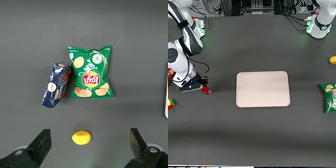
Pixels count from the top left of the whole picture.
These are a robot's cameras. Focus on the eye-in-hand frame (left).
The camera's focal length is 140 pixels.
The physical width of the lemon @ x=81, y=138 comes out to 6 centimeters.
Comparing the real dimensions of the blue cookie box @ x=57, y=89 and the lemon @ x=81, y=138, the bigger is the blue cookie box.
The camera sees the lemon @ x=81, y=138 at a depth of 57 centimeters.
